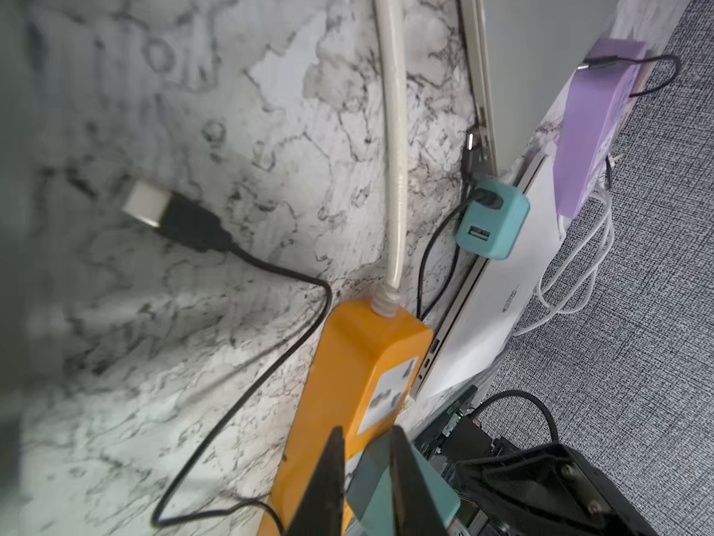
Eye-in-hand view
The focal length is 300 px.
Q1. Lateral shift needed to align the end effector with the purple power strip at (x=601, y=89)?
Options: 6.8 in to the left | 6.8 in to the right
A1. 6.8 in to the right

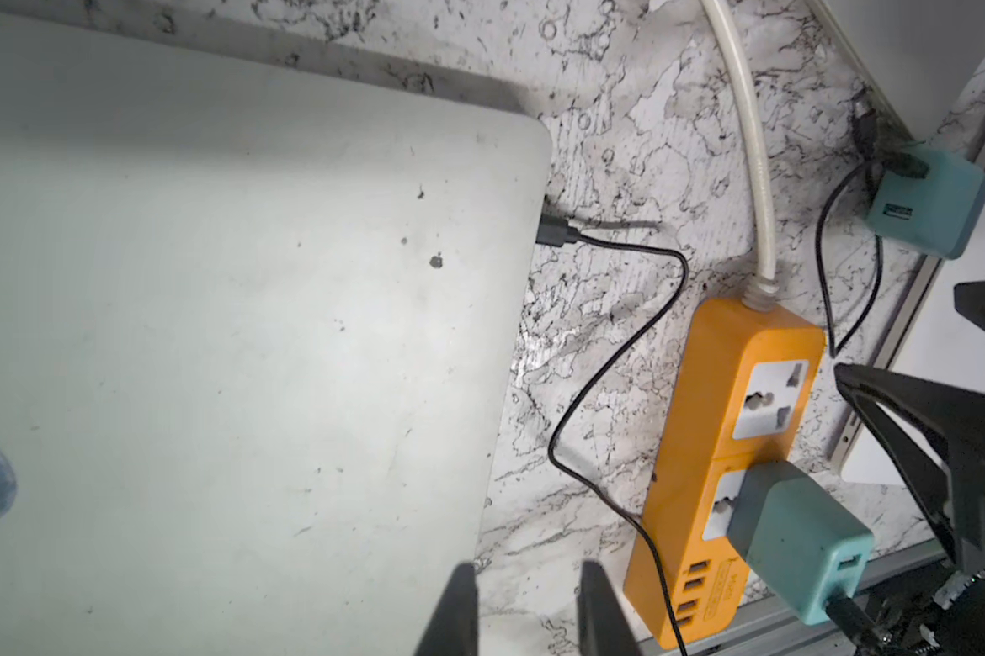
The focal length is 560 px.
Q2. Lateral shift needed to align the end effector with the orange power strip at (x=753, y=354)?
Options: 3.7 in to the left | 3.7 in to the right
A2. 3.7 in to the right

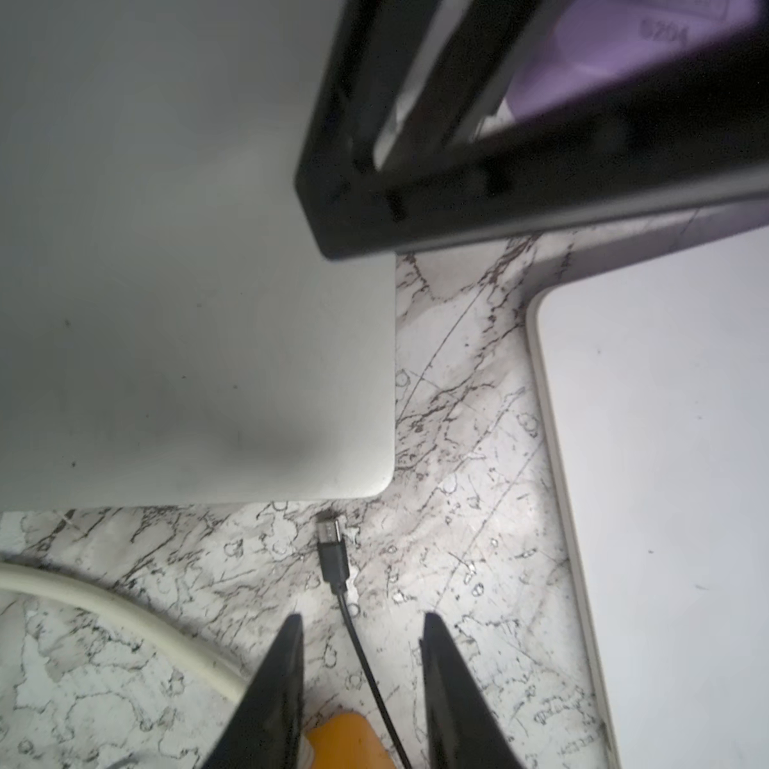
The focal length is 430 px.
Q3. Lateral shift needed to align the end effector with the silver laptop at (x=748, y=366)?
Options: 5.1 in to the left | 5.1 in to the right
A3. 5.1 in to the right

